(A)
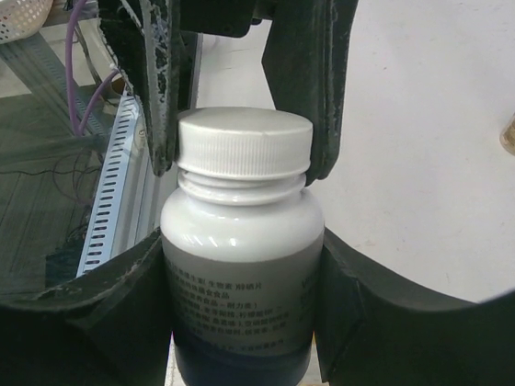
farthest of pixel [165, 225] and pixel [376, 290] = pixel [165, 225]
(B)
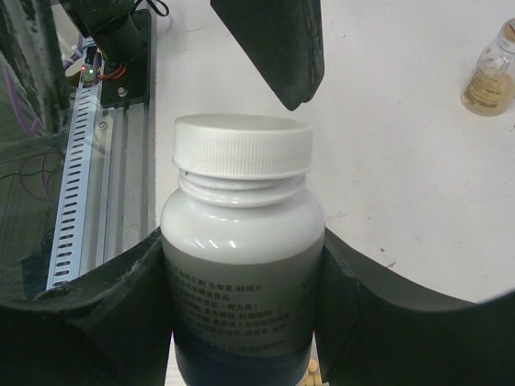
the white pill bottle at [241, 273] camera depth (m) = 0.094
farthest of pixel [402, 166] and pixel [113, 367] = pixel [402, 166]
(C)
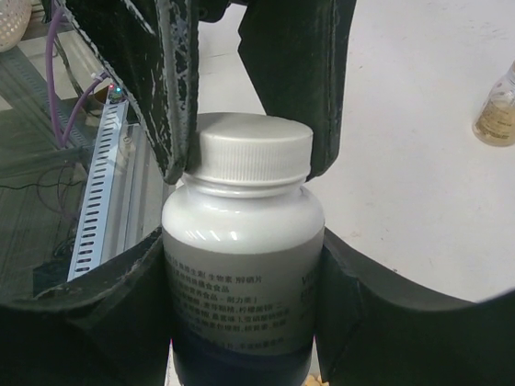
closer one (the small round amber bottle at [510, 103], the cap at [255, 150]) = cap
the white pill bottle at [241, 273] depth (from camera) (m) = 0.095
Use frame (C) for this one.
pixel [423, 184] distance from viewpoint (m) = 0.409
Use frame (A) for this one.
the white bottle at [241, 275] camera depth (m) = 0.095
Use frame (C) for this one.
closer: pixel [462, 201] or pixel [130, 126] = pixel [462, 201]
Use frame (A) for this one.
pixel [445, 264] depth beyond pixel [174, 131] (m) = 0.264
